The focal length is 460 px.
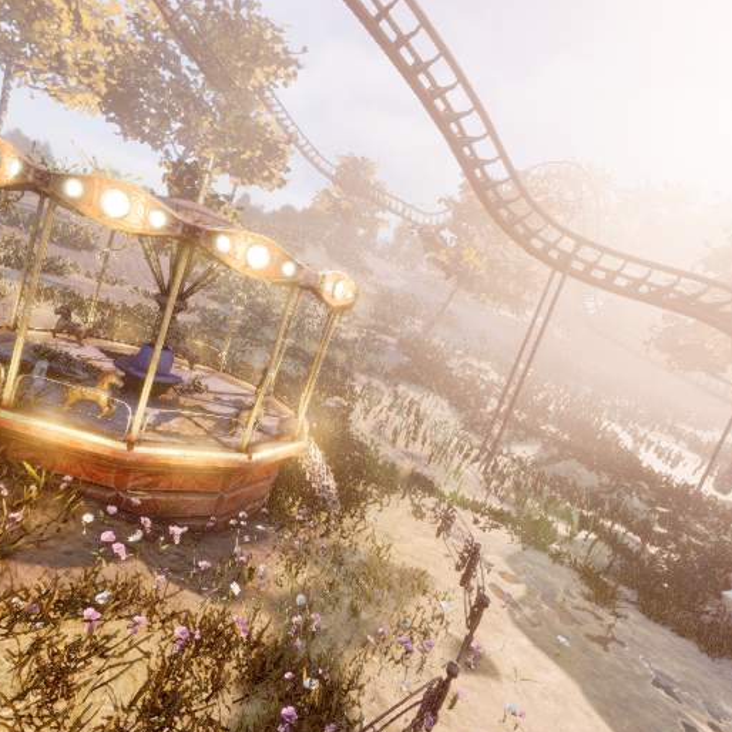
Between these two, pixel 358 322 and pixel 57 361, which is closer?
pixel 57 361

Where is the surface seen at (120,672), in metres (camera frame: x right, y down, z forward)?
(-2.49, 3.12, 4.49)

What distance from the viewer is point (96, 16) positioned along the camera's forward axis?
36124 mm

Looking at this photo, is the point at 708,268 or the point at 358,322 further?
the point at 358,322

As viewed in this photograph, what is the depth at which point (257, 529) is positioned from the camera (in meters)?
9.49

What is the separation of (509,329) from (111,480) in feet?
185

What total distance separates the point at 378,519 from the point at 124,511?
18.9 feet

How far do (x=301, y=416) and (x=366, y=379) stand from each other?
1560 centimetres

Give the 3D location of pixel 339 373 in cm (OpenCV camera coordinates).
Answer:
(-138, 47, 2396)

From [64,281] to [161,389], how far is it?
51.2 feet

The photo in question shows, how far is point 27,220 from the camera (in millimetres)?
28859

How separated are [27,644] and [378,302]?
4606 cm

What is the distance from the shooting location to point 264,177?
41479mm

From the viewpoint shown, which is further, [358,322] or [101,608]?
[358,322]

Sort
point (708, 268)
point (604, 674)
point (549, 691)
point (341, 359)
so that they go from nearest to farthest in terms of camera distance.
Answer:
point (549, 691) → point (604, 674) → point (341, 359) → point (708, 268)

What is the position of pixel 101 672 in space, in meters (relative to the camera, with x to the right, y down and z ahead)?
(-2.72, 3.17, 4.56)

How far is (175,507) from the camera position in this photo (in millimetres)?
8194

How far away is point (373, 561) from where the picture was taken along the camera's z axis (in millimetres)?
9256

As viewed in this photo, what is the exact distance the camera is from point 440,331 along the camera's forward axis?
47755 millimetres

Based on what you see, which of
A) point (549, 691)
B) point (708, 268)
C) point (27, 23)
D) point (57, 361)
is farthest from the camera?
point (27, 23)

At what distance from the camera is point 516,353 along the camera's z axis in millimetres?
48433

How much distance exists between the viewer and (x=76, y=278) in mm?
23970

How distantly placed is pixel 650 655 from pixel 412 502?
5914mm
